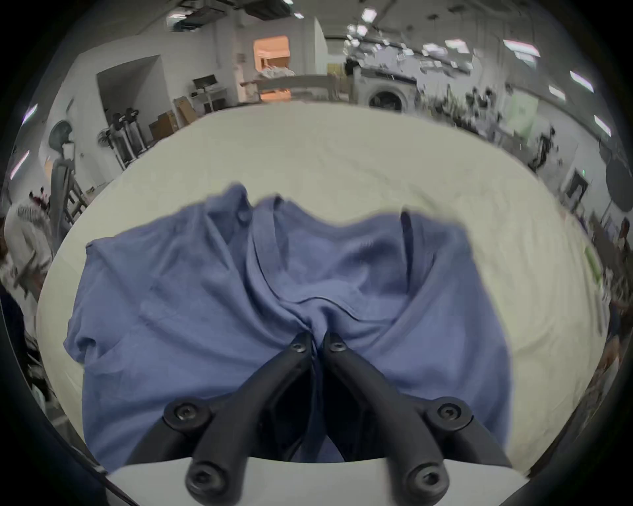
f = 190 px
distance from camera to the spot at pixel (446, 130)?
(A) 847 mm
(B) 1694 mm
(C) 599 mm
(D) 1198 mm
(C)
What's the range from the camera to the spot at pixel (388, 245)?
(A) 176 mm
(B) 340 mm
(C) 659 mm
(A)
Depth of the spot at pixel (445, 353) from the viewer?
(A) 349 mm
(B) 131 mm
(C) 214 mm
(B)
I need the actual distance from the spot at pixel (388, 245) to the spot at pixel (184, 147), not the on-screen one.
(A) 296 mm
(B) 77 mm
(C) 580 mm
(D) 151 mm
(C)
